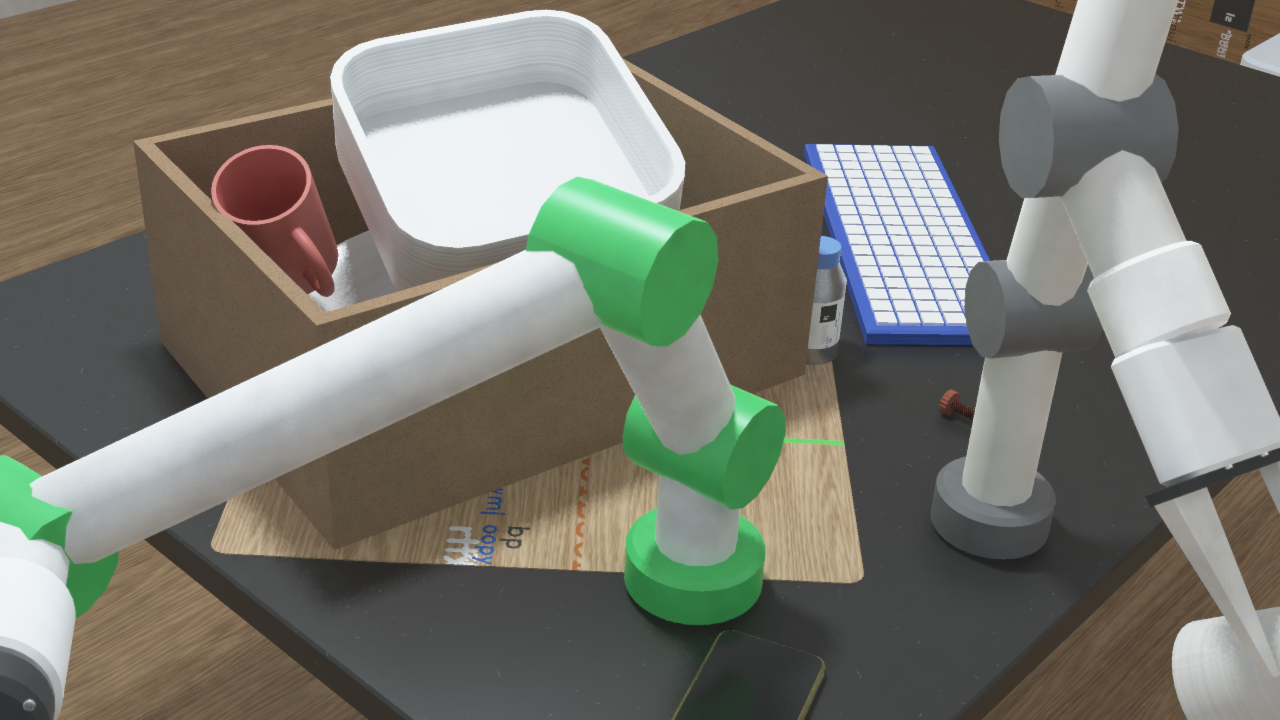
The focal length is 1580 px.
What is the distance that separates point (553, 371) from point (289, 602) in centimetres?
23.0

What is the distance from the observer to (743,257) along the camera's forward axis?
112.3cm

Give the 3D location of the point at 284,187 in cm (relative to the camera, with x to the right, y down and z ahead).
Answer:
(-25.0, -12.1, 111.0)

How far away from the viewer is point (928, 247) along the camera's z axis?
1.380m

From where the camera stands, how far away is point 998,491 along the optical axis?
3.384ft

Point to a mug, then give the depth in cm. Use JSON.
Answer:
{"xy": [269, 195], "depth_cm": 111.5}

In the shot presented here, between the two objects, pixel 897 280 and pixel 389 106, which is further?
pixel 897 280

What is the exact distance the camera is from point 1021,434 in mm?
1007

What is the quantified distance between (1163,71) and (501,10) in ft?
7.310

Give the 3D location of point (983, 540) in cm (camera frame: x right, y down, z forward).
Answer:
(22.5, 11.8, 103.4)

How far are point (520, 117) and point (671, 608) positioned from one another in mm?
429

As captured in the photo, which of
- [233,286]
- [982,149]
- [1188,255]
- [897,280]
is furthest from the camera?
[982,149]

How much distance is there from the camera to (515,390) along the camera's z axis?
1052 millimetres

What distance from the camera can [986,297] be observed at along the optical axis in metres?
0.972

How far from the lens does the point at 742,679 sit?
928mm

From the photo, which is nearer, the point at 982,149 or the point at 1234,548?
the point at 982,149

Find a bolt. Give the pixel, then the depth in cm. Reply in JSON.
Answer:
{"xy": [954, 404], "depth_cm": 118.0}

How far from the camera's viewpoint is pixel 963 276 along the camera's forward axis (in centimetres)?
133.8

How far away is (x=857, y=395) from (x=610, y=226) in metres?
0.478
